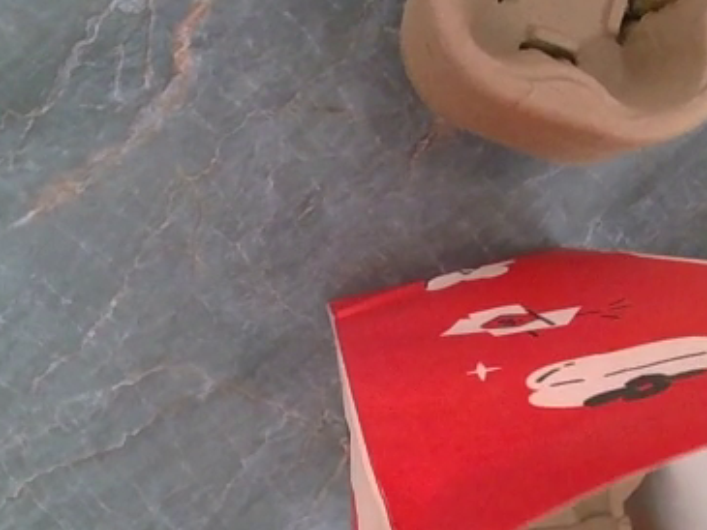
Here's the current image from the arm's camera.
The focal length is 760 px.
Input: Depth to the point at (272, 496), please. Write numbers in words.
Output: three hundred forty-one millimetres
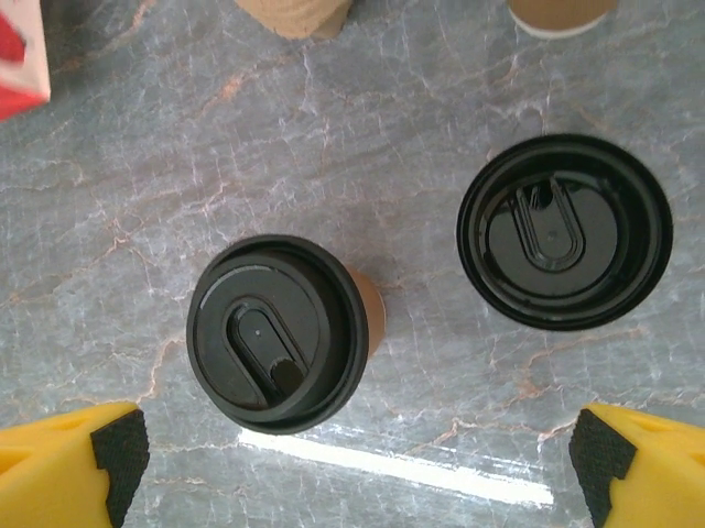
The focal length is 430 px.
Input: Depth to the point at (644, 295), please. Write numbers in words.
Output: one hundred eighty-three millimetres
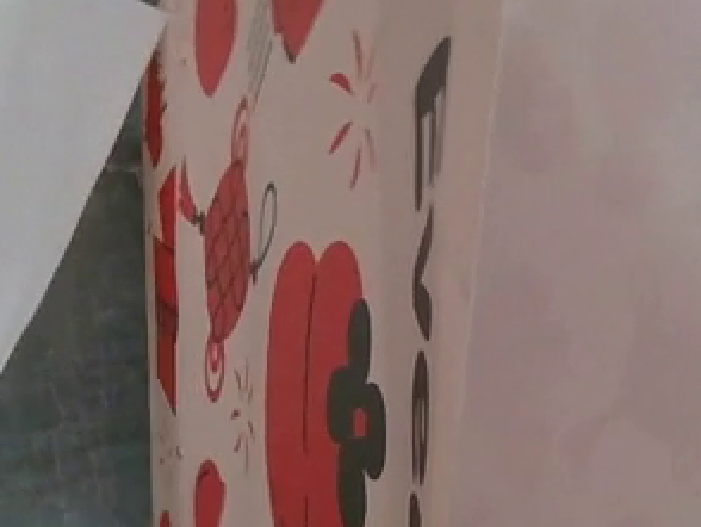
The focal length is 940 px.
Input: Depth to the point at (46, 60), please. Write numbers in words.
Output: three hundred thirteen millimetres
